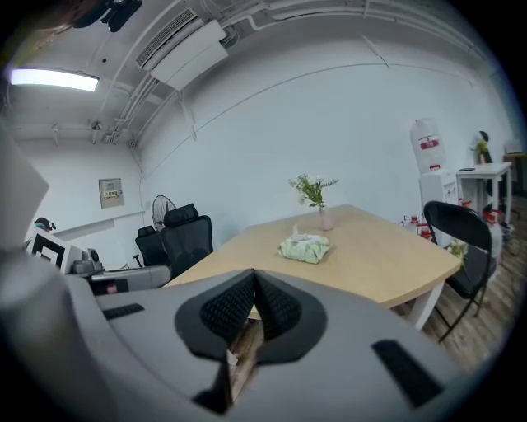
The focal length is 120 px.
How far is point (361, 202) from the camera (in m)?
0.921
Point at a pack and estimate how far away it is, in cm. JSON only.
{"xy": [305, 247], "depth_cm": 37.7}
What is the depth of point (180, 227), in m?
1.050
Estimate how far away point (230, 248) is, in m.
0.776
